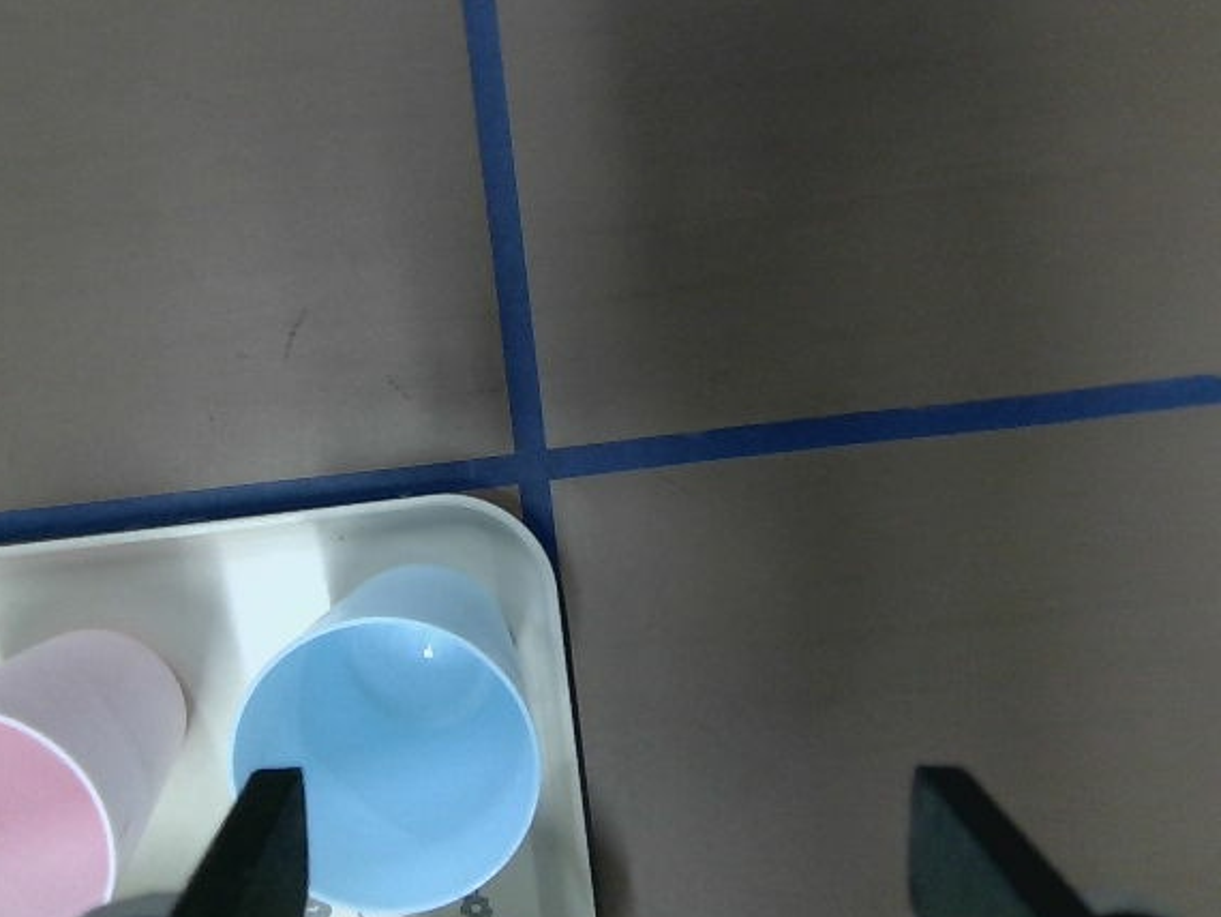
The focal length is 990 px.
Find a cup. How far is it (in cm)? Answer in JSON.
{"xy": [395, 705], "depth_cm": 32.4}
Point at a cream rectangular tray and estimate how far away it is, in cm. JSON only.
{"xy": [219, 592], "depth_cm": 32.0}
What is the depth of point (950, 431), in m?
0.316
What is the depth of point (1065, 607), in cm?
32.5
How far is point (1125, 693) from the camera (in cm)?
32.9
